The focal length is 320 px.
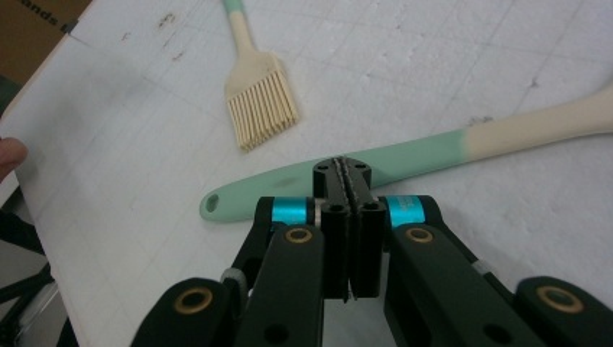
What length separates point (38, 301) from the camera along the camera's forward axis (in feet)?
3.934

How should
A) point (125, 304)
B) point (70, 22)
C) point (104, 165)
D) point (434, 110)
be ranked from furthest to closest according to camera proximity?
point (70, 22)
point (104, 165)
point (125, 304)
point (434, 110)

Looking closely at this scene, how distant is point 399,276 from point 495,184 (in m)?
0.047

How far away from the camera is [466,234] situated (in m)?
0.090

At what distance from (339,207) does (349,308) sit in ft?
0.133

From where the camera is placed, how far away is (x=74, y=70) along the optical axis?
11.52 inches

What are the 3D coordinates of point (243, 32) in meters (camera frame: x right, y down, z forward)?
(-0.036, -0.079, 0.177)

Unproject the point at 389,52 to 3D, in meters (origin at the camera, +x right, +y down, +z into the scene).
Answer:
(0.034, -0.049, 0.129)

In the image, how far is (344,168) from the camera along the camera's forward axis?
9.1 cm

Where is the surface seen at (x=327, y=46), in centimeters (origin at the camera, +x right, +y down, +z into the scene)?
(1.0, -5.9, 14.8)

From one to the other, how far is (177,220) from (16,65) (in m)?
1.777

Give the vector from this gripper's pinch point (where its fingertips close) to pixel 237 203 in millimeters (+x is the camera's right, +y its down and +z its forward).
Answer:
(-34, 5, 2)

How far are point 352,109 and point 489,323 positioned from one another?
9.4 cm

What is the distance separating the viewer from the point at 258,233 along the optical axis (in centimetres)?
7.7

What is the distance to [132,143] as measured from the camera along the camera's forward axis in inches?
7.58

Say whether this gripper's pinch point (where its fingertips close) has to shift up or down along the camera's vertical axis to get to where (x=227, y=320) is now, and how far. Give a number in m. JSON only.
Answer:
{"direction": "down", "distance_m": 0.018}

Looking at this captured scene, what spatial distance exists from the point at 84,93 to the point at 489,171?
0.297 m

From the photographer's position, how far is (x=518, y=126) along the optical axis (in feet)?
0.305

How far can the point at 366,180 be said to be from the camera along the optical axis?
8.9 cm

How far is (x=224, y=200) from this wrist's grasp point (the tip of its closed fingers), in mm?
41

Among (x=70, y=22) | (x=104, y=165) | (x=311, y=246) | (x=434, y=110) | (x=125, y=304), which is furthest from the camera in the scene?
(x=70, y=22)

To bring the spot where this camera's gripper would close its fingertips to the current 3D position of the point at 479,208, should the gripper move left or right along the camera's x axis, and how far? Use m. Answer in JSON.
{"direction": "right", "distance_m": 0.041}

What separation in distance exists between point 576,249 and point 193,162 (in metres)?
0.150

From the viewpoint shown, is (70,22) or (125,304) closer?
(125,304)

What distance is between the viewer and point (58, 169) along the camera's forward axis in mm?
225

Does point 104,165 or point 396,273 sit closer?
point 396,273

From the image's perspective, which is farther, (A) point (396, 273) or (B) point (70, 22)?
(B) point (70, 22)
